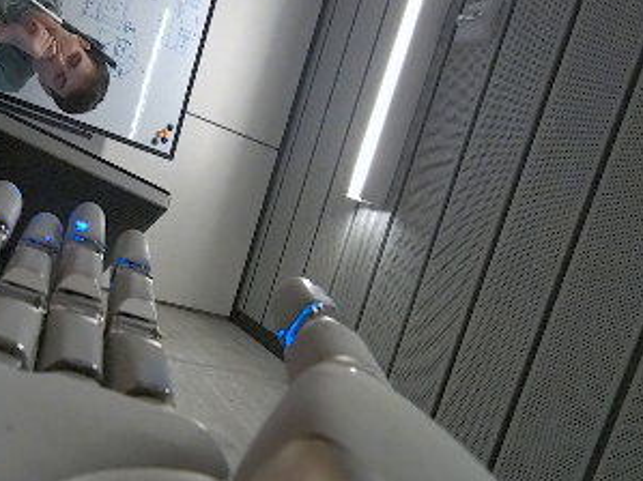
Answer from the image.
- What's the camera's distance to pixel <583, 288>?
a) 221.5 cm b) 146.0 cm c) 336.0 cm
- b) 146.0 cm
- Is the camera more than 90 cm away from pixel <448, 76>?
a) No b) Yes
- b) Yes
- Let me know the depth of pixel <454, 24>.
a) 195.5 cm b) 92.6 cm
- a) 195.5 cm
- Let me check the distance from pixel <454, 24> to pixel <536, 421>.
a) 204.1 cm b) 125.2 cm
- b) 125.2 cm
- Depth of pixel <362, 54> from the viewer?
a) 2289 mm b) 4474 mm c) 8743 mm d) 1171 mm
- a) 2289 mm
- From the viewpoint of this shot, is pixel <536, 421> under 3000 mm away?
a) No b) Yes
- b) Yes
